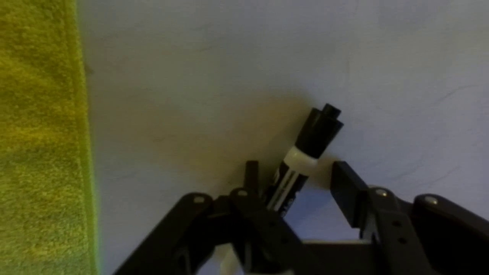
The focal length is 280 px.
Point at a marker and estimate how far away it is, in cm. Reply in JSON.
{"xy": [321, 127], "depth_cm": 14.4}
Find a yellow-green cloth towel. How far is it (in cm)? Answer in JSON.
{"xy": [48, 243], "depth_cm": 18.2}
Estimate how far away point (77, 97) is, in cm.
15.4
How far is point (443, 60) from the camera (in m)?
0.152
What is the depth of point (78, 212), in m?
0.177
